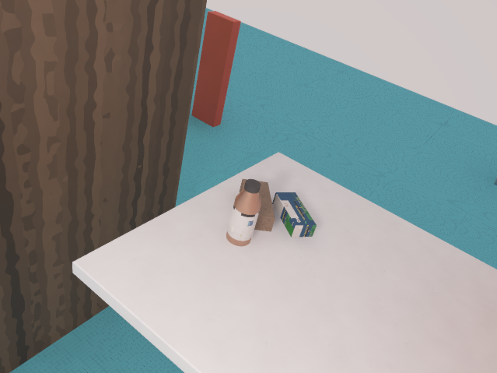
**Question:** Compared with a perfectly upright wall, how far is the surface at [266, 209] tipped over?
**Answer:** 90 degrees

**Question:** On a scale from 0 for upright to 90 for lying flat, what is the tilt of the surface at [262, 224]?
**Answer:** 0 degrees

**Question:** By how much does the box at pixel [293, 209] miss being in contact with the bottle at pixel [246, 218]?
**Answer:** 0.092 metres

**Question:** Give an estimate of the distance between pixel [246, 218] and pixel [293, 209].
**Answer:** 0.166 metres

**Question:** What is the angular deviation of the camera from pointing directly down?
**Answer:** 57 degrees

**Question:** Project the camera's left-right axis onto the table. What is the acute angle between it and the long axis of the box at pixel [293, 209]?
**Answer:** 72 degrees

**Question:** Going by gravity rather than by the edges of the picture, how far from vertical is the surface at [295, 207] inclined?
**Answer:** 90 degrees

